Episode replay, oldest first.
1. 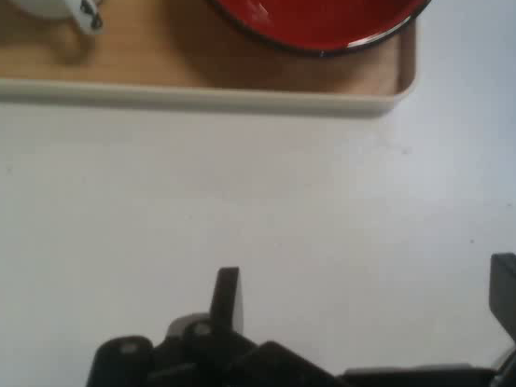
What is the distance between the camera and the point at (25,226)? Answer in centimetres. Approximately 34.9 cm
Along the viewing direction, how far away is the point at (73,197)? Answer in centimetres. Approximately 35.3 cm
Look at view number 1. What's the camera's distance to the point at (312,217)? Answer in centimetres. Approximately 35.9 cm
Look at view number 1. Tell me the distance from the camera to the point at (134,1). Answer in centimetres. Approximately 37.3 cm
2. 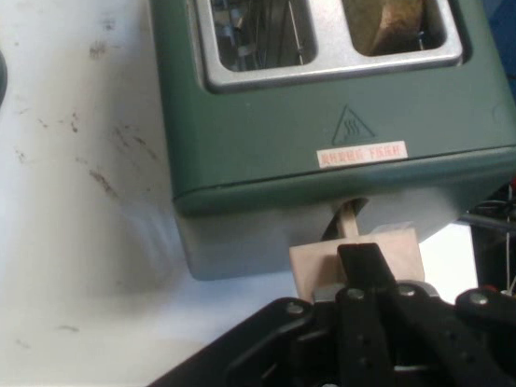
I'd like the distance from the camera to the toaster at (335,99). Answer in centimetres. Approximately 19.0 cm
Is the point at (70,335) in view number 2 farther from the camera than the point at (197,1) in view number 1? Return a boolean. False
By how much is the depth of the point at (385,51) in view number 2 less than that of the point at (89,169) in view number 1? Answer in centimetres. 13.4 cm
